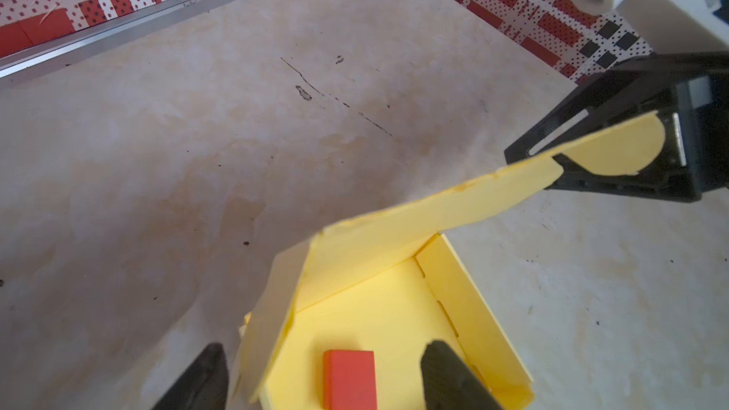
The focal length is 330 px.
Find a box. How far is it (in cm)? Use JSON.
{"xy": [373, 286], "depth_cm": 25.2}
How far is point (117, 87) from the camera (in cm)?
28.7
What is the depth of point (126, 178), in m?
0.25
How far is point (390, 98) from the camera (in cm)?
37.8
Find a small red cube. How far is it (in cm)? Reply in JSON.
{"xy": [350, 390], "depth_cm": 19.9}
